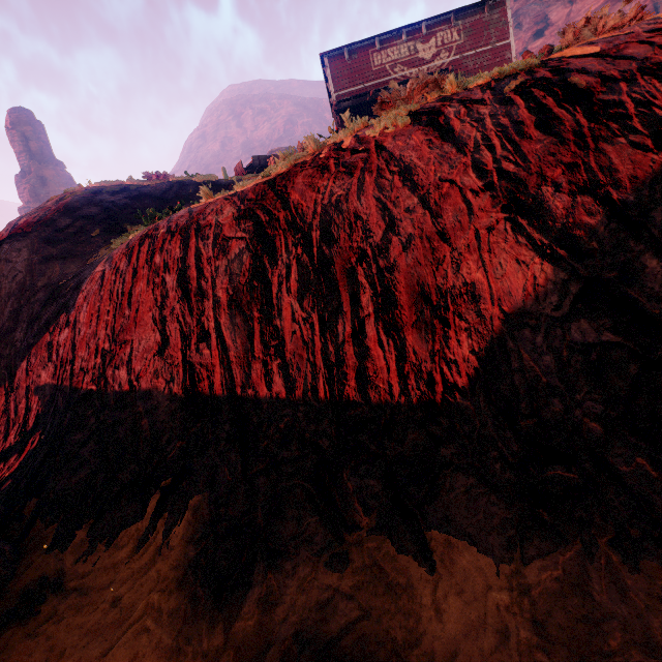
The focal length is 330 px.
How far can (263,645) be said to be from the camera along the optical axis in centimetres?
259

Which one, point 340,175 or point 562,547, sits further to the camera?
point 340,175

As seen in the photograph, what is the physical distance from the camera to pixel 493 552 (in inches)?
106

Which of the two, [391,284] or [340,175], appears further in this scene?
[340,175]

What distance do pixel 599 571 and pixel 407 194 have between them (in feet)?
13.4

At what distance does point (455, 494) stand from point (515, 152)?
4.01 m

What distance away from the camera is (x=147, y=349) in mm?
5324

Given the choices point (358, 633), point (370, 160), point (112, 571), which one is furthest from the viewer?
point (370, 160)

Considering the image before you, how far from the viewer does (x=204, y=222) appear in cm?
536

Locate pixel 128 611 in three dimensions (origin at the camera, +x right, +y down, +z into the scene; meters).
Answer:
(-1.94, 2.70, 3.18)

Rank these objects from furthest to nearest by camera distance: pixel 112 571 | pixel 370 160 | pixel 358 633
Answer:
pixel 370 160
pixel 112 571
pixel 358 633

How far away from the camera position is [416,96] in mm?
6430

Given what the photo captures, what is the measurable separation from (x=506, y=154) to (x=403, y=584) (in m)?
4.75

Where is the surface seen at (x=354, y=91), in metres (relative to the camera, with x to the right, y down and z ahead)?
(1.34, -13.80, 19.08)

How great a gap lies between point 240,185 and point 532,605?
7402mm

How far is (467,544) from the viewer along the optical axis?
110 inches

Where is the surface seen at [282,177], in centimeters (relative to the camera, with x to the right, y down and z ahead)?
(-83, -264, 570)

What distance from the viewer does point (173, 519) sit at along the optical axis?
3955mm

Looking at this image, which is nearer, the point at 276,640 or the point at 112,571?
the point at 276,640

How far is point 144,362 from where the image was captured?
527cm

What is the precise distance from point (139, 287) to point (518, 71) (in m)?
7.17

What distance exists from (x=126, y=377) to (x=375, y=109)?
23.7 ft

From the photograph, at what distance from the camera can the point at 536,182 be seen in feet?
12.5
